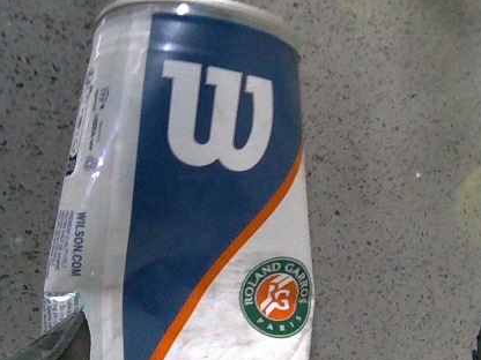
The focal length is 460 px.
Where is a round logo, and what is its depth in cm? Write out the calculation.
Pixel: (278, 287)
Endpoints: (275, 259), (275, 336)
Size in the image = 336 - 259 = 77 px
True size ~ 2.5 cm
Depth = focal length * true size / size in the image = 460 * 2.5 / 77 = 14.9 cm
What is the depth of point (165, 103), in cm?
13.2
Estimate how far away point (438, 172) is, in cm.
27.9
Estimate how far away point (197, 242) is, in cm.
13.5
